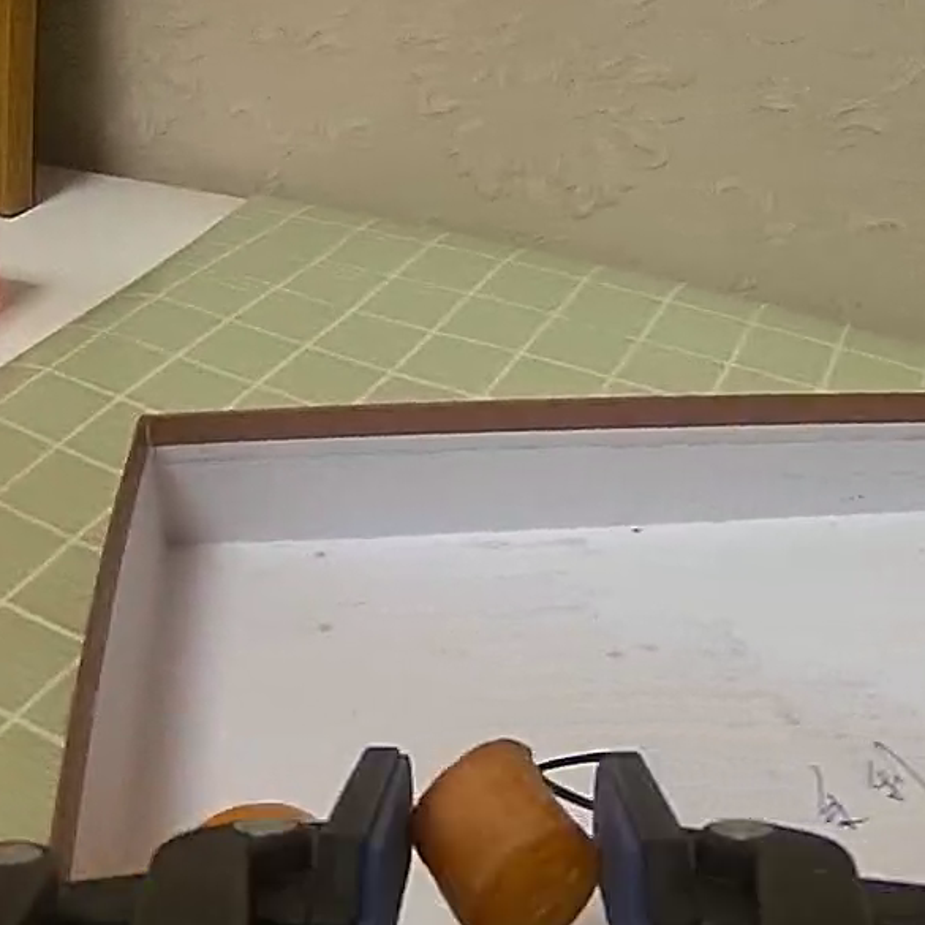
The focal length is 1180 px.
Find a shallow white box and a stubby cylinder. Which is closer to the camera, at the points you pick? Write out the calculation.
Shallow white box: pixel (856, 622), depth ~ 33.0 cm
Stubby cylinder: pixel (497, 843), depth ~ 13.2 cm
Depths: 13.2 < 33.0
Answer: stubby cylinder
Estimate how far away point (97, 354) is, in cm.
43.5
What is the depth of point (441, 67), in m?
0.538
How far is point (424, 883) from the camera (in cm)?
24.9
